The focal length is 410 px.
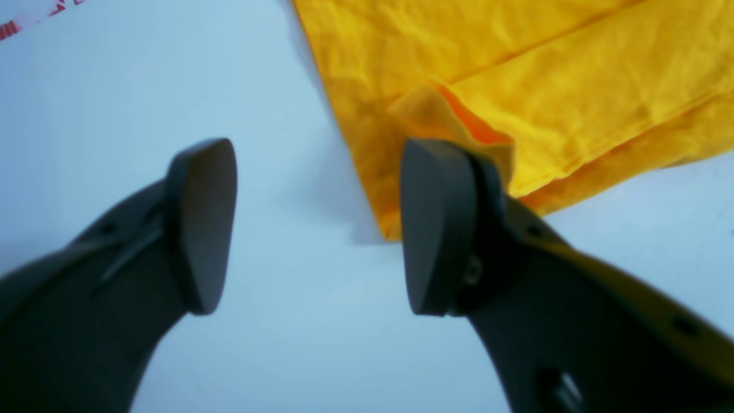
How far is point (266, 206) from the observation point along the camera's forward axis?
0.24 metres

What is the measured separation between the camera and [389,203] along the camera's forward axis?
23.3 cm

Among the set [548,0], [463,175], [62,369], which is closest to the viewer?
[62,369]

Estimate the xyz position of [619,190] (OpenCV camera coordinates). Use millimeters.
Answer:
(131, -9, 226)

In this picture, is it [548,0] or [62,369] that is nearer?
[62,369]

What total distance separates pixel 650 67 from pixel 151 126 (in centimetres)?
27.4

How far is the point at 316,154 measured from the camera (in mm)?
233

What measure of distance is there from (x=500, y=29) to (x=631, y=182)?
0.342ft

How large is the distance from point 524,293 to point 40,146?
0.30 metres

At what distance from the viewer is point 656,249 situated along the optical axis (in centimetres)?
22.9

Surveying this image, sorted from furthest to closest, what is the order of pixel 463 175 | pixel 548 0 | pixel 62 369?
pixel 548 0
pixel 463 175
pixel 62 369

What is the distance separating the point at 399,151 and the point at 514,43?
0.263 ft

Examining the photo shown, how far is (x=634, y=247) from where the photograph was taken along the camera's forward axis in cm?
23.0

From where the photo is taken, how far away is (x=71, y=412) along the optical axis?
0.201 feet

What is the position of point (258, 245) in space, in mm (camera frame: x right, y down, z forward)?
(-67, 24, 246)

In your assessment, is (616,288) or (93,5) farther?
(93,5)

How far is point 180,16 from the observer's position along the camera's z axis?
0.23m

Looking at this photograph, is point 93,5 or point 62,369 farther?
point 93,5

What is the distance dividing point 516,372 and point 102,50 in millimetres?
273

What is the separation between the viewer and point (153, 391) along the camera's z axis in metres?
0.27

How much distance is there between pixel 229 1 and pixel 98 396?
0.22m

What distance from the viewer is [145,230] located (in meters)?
0.08

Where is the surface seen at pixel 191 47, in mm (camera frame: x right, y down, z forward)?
(-103, -93, 227)
